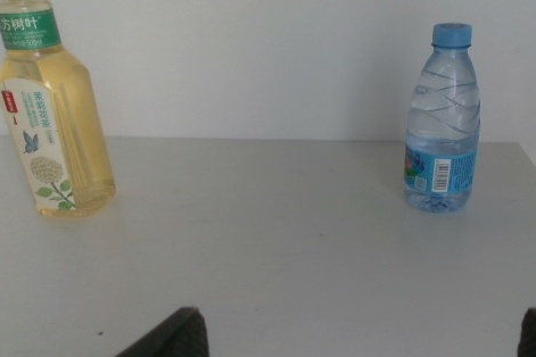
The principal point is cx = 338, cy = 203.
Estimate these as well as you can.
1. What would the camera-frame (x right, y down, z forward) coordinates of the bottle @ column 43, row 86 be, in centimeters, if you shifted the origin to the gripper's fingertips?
-24.0, -12.5, 29.3
